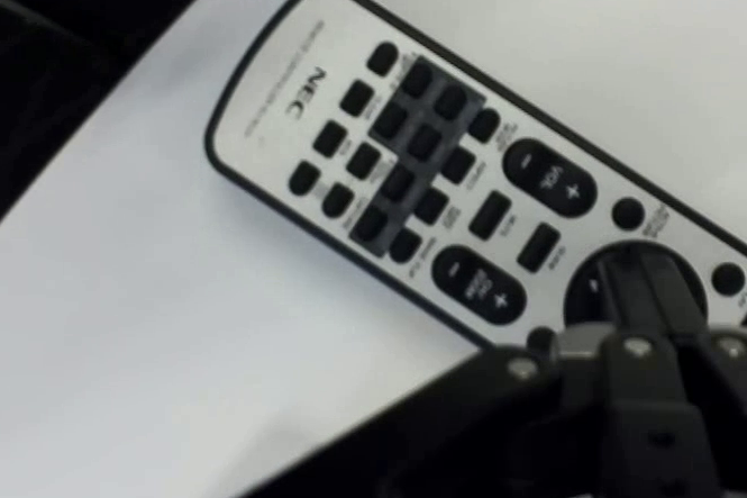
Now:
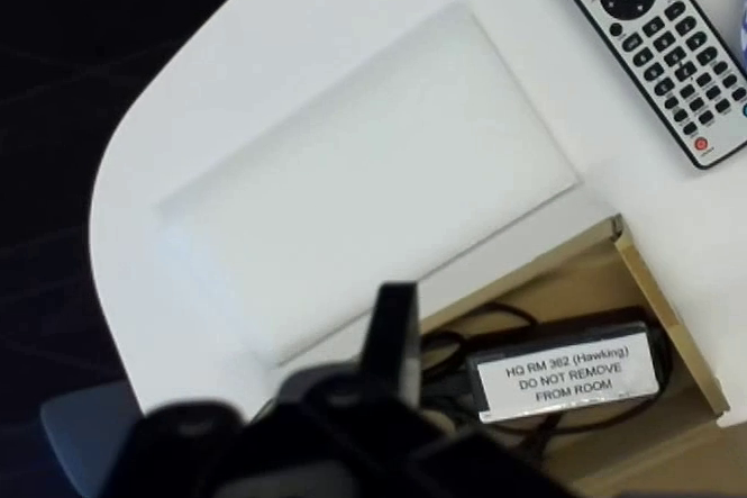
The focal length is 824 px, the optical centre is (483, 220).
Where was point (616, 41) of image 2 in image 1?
hidden
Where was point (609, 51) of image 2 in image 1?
hidden
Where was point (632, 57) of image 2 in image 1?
hidden
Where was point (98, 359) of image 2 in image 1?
out of view
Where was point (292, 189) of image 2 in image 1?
out of view
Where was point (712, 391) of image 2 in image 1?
out of view
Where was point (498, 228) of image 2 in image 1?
out of view
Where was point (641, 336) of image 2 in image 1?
out of view
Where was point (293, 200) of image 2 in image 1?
out of view
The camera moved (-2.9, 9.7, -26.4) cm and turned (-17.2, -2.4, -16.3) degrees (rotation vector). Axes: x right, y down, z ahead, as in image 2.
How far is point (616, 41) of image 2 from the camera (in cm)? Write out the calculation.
Same point in image 1: hidden, so can't triangulate
Depth: about 44.4 cm
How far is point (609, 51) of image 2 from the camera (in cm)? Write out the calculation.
Same point in image 1: hidden, so can't triangulate
Depth: about 46.2 cm
